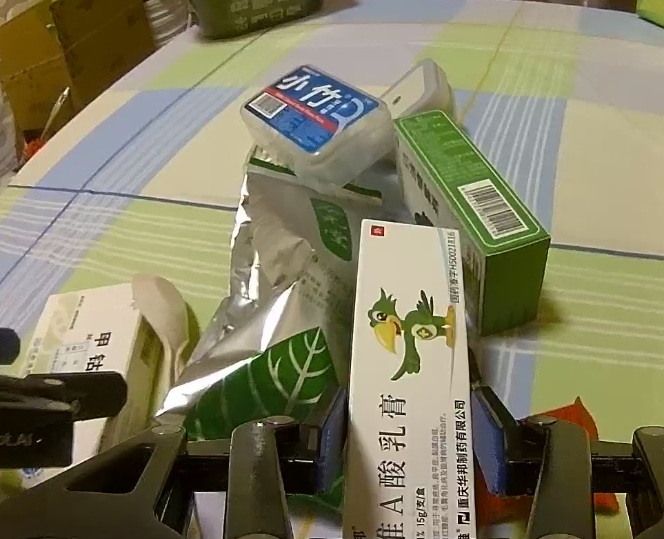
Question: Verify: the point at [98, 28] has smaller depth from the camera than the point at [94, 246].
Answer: No.

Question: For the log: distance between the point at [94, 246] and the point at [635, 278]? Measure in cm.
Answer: I'd say 34.0 cm.

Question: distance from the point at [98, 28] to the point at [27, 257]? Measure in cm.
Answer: It comes to 100.2 cm.

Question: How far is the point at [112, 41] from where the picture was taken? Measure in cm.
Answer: It's about 114.9 cm away.

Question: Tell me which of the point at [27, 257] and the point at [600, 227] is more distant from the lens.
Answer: That would be the point at [27, 257].

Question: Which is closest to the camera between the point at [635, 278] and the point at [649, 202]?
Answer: That would be the point at [635, 278].

